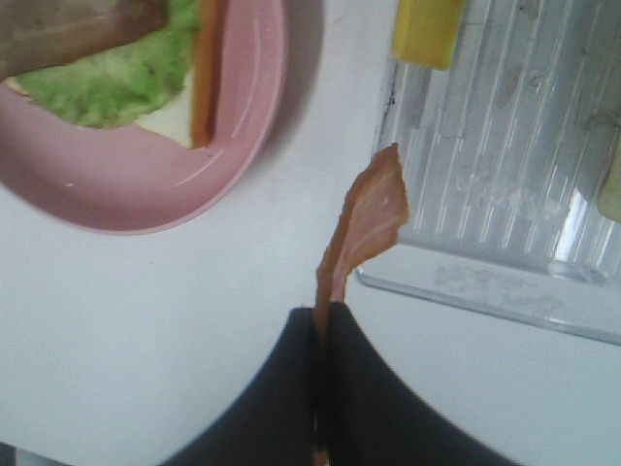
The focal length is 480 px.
Prompt: What distance is pixel 7,412 from the camera at in centimeters?
Response: ~37.6 cm

Prompt: Work out how far pixel 366,431 is from the camera's viewpoint. (Unit: centimeters)
Response: ~6.8 cm

Prompt: Which one is closer up, pixel 212,333 or pixel 359,373?
Response: Pixel 359,373

Prompt: Work out which of pixel 146,424 and pixel 215,124 is closer to the camera.
Response: Pixel 215,124

